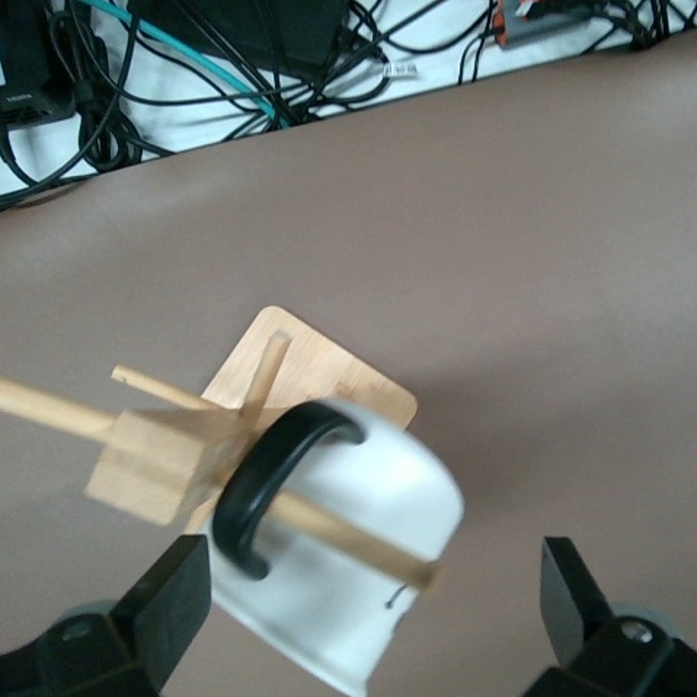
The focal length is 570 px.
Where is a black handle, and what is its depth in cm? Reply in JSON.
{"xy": [301, 427], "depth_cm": 18.1}
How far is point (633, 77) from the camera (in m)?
0.550
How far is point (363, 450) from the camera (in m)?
0.211
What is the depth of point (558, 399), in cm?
51.3
